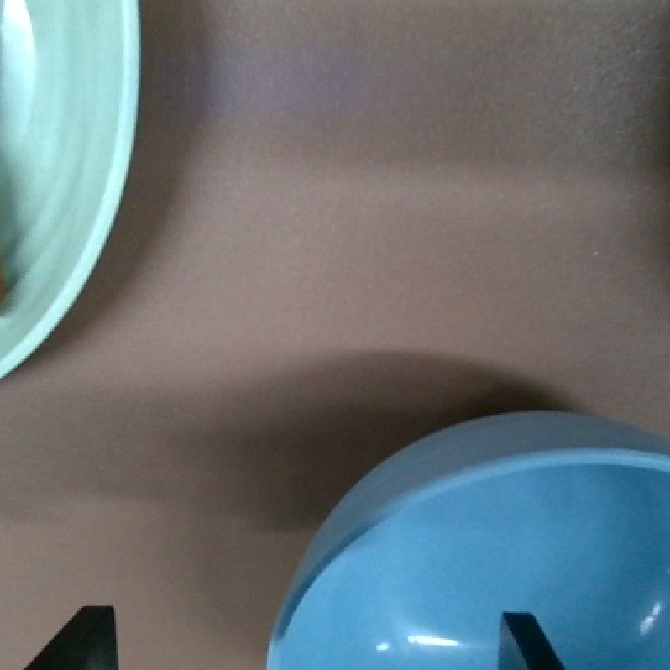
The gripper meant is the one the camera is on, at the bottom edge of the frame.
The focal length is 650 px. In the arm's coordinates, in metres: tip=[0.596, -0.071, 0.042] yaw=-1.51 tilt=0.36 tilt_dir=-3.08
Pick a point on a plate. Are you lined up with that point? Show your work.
Plate: at (59, 190)
Going straight down, the gripper lands at: (310, 615)
Gap right in the image: about -0.055 m
Gap up in the image: about 0.107 m
Image right, in the arm's axes = (cos(yaw), sin(yaw)) = (cos(-1.51), sin(-1.51)) = (0.061, -0.998)
Image up, in the arm's axes = (-sin(yaw), cos(yaw)) = (0.998, 0.061)
Move = gap right * image right + gap up * image up = -0.055 * (0.061, -0.998) + 0.107 * (0.998, 0.061) = (0.103, 0.061) m
New position = tip + move = (0.596, -0.071) + (0.103, 0.061) = (0.699, -0.010) m
Length of the move = sqrt(0.103^2 + 0.061^2) = 0.120 m
Lined up (within 0.02 m)? 0.120 >= 0.02, so no
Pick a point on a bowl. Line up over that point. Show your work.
Bowl: at (612, 561)
Going straight down, the gripper lands at: (310, 615)
Gap right in the image: about 0.091 m
Gap up in the image: about -0.006 m (measured in the arm's xy plane; from this camera angle, the point appears above the landing spot)
Image right, in the arm's axes = (cos(yaw), sin(yaw)) = (cos(-1.51), sin(-1.51)) = (0.061, -0.998)
Image up, in the arm's axes = (-sin(yaw), cos(yaw)) = (0.998, 0.061)
Move = gap right * image right + gap up * image up = 0.091 * (0.061, -0.998) + (-0.006) * (0.998, 0.061) = (0.000, -0.091) m
New position = tip + move = (0.596, -0.071) + (0.000, -0.091) = (0.596, -0.162) m
Length of the move = sqrt(0.000^2 + (-0.091)^2) = 0.091 m
Lined up already (within 0.02 m)? 0.091 >= 0.02, so no
